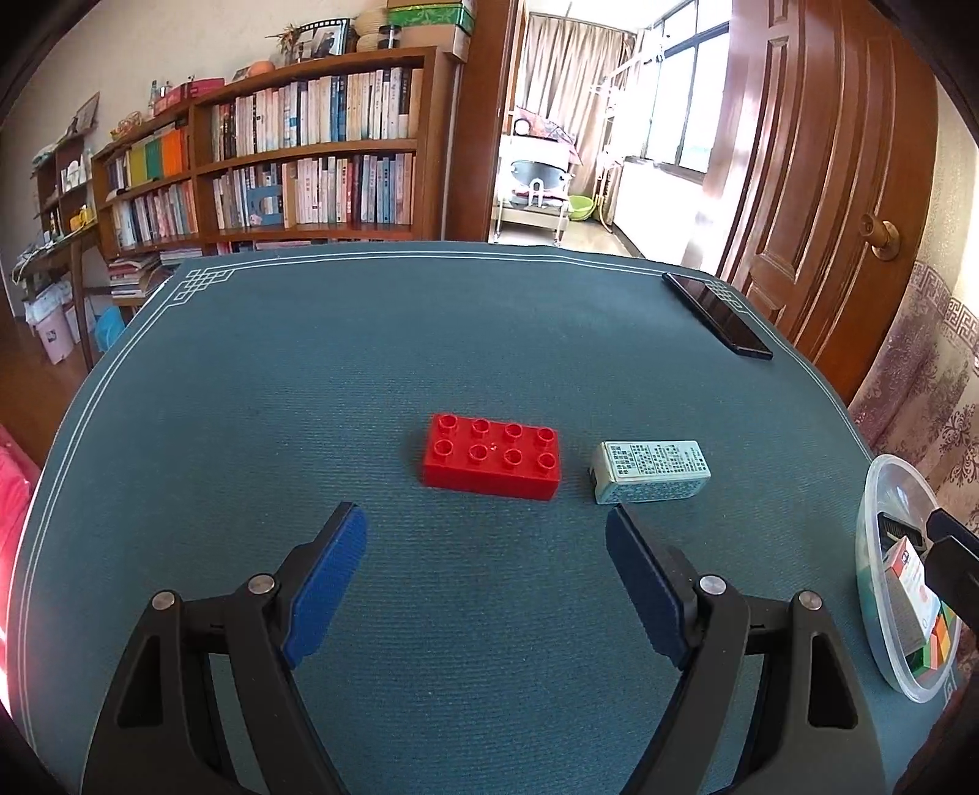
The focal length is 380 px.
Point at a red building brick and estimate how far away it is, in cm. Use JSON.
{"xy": [492, 456], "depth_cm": 17.3}
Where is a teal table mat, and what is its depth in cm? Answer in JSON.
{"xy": [366, 367], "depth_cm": 23.6}
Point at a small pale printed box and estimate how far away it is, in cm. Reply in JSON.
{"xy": [649, 471], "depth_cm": 17.0}
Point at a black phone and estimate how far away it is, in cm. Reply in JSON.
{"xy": [714, 314], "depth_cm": 35.8}
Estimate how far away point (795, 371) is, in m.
0.318
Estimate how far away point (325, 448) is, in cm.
18.7
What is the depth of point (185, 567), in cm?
12.4
